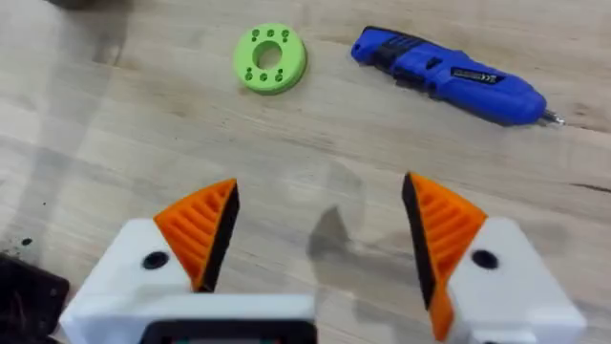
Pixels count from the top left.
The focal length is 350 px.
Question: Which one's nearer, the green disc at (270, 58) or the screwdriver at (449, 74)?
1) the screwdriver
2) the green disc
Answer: 1)

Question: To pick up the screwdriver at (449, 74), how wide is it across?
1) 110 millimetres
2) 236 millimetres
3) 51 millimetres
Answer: 3)

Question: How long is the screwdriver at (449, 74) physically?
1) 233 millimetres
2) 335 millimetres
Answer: 1)

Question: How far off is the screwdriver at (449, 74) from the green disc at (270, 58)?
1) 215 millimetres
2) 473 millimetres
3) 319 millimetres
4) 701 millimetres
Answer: 1)

